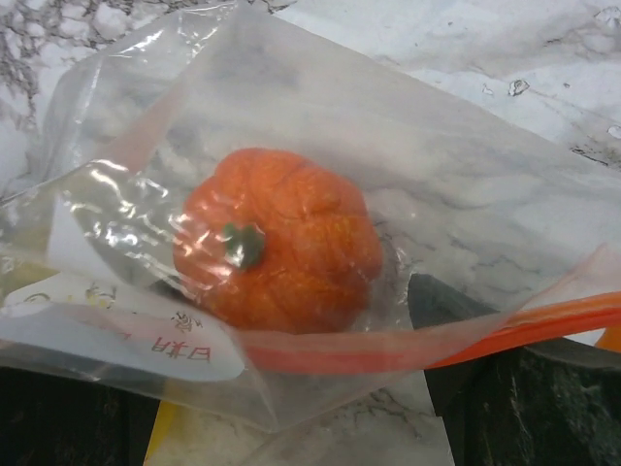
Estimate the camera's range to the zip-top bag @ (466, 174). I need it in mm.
around 162 mm
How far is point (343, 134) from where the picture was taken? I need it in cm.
around 18.5 cm
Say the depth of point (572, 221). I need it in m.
around 0.145 m
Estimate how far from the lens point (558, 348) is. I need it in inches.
around 3.0 in
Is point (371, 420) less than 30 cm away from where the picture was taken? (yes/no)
yes
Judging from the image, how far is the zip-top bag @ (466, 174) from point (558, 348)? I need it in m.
around 0.101 m
